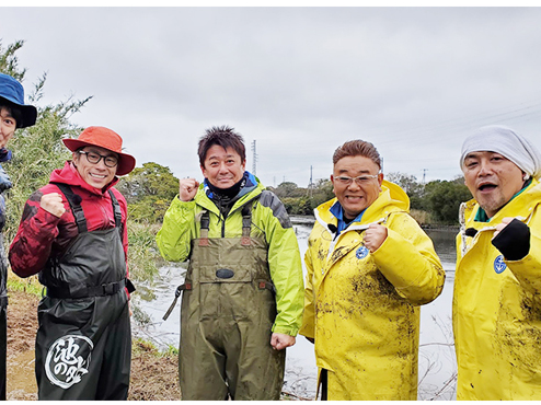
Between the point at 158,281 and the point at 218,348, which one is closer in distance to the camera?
the point at 218,348

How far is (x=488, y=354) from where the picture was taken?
234 cm

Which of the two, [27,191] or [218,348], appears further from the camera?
[27,191]

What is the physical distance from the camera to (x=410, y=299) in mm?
2468

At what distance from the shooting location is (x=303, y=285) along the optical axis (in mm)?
2959

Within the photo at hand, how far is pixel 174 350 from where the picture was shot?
19.5ft

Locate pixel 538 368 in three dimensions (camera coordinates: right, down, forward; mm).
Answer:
(1306, 812, 2230)

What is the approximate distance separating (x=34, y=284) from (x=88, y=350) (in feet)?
18.6

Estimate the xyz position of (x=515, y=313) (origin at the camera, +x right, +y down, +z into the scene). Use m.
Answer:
(1.21, 0.55, 2.25)

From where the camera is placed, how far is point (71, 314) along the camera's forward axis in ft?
8.71

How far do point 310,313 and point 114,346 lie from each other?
1.34m

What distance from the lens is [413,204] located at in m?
4.40

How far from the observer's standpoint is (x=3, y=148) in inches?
114

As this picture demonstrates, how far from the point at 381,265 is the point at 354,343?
57cm

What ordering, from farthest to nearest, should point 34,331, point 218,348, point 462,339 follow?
point 34,331 > point 218,348 > point 462,339

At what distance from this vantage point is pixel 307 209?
13.0 ft

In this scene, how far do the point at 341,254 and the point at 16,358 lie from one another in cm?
444

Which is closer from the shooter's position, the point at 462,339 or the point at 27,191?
the point at 462,339

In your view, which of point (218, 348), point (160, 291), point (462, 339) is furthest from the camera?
point (160, 291)

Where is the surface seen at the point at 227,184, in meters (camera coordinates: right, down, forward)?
(-0.30, -0.12, 2.98)

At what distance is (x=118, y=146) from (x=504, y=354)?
2.52m

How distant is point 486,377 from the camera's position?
238 cm

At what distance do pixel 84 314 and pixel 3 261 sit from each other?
0.70 metres
